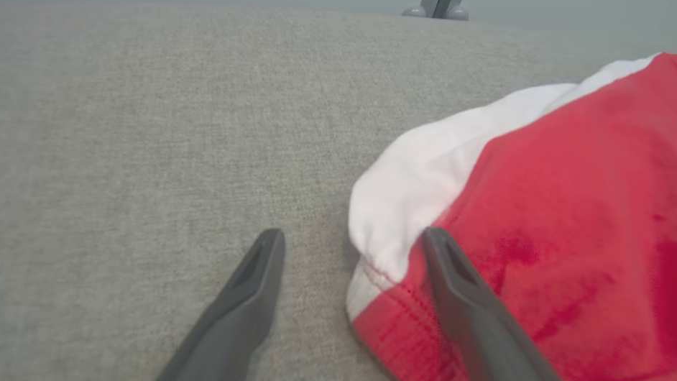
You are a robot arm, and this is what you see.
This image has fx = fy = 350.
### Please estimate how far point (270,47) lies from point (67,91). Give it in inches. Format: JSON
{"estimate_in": 3.4}

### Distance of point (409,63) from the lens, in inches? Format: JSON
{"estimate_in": 7.4}

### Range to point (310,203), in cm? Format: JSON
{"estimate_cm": 12.0}

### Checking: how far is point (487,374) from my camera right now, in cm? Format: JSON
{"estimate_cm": 6.2}

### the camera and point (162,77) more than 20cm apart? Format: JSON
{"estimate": false}

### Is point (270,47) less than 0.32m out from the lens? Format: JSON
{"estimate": true}

